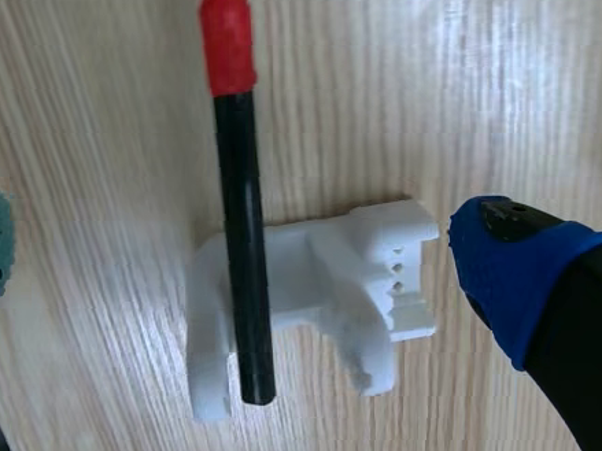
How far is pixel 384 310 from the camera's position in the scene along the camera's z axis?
0.18m

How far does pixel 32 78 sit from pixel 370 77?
0.341 ft

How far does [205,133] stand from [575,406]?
0.13 meters

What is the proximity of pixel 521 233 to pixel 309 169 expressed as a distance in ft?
0.33

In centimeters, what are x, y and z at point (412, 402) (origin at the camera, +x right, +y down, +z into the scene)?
(4.9, 7.8, 24.3)

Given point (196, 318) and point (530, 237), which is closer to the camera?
point (530, 237)

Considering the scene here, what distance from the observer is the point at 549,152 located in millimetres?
195

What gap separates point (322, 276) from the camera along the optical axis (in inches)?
6.99

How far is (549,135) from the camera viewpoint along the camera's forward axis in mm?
192

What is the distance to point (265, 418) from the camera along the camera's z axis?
23.3 centimetres

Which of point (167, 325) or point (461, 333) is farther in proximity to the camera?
point (461, 333)

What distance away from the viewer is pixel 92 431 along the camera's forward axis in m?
0.22

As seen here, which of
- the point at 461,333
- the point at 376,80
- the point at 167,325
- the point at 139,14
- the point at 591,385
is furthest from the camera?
the point at 461,333

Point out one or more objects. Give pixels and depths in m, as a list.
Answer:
- small white stand (342, 280): 0.172 m

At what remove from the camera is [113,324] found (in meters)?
0.20

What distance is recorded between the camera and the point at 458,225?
4.11 inches

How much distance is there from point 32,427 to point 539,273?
0.21 m

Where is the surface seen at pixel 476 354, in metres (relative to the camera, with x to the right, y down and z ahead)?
(0.075, 0.055, 0.236)
